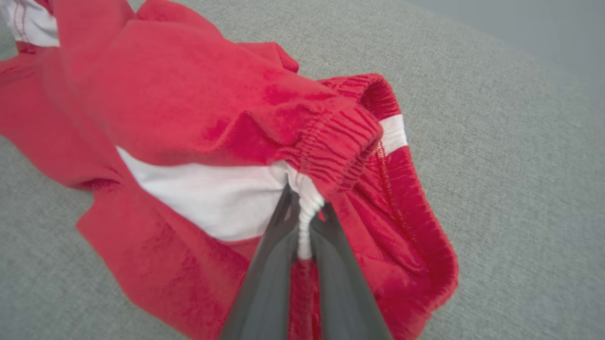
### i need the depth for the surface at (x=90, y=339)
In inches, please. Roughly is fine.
4in.

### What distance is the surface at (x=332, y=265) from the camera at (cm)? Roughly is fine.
7cm.

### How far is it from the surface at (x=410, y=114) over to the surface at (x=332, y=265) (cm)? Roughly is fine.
14cm.

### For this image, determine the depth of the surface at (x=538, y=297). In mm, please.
131mm.

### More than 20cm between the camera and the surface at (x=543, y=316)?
No.

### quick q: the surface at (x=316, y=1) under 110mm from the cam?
No.

